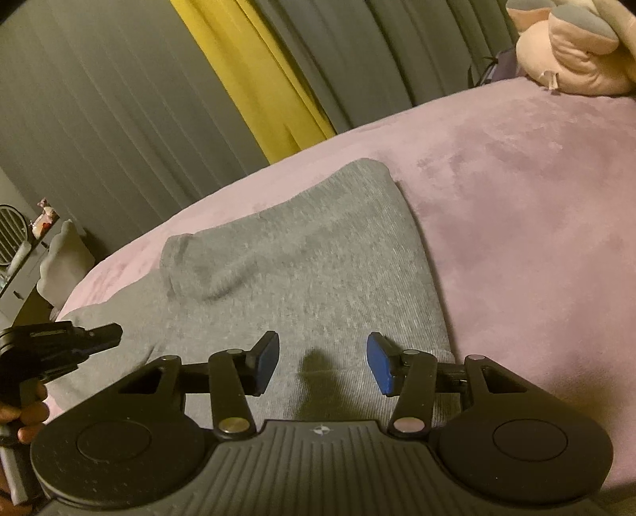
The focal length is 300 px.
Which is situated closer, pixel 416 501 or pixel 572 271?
pixel 416 501

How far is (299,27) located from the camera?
0.832m

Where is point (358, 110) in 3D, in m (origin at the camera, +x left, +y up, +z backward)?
(-0.144, 0.644, -1.061)

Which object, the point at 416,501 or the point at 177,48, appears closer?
the point at 416,501

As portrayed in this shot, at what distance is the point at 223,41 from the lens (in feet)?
2.783

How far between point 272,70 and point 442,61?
665 millimetres

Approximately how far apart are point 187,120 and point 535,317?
1.340m

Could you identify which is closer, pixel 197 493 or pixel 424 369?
pixel 197 493

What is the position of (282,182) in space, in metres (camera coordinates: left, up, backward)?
(0.061, 0.139, -0.446)

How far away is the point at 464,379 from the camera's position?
0.081m

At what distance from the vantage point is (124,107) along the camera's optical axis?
0.977m

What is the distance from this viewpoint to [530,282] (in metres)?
0.168

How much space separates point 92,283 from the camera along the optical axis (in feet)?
2.109

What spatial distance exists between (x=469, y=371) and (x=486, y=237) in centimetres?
16.5

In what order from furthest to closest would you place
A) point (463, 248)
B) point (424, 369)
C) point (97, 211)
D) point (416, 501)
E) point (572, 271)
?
point (97, 211)
point (463, 248)
point (572, 271)
point (424, 369)
point (416, 501)

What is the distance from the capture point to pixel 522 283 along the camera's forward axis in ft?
0.560

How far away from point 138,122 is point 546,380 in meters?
1.517

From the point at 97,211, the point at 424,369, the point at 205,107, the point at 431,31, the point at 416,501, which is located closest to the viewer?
the point at 416,501

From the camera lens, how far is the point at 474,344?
0.162 metres

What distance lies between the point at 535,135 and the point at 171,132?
132.5 cm

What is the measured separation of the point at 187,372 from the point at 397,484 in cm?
7.2

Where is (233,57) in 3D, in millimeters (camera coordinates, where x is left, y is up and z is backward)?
(339, 825, -899)

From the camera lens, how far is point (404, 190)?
0.967 ft
